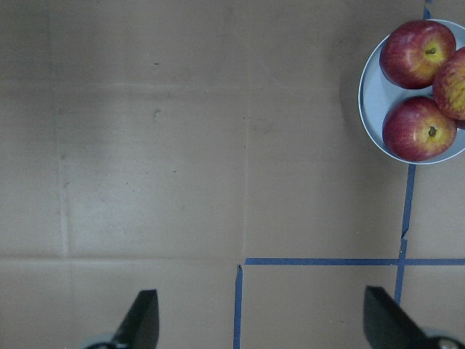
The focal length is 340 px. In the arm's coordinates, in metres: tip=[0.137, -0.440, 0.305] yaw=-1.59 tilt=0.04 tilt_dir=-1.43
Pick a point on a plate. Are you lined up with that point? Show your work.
Plate: at (370, 110)
Going straight down, the gripper lands at: (235, 195)
Offset right in the image ≈ 0.183 m
Offset up in the image ≈ 0.112 m
Image right, in the arm's axes = (cos(yaw), sin(yaw)) = (cos(-1.59), sin(-1.59)) = (-0.019, -1.000)
Image up, in the arm's axes = (-sin(yaw), cos(yaw)) = (1.000, -0.019)
Move = offset right · image right + offset up · image up = 0.183 · (-0.019, -1.000) + 0.112 · (1.000, -0.019) = (0.109, -0.185) m
Goal = tip + move = (0.137, -0.440) + (0.109, -0.185) = (0.246, -0.625) m
Length of the move = √(0.109² + (-0.185)²) = 0.215 m
Lined up (within 0.02 m)? 0.215 ≥ 0.02, so no
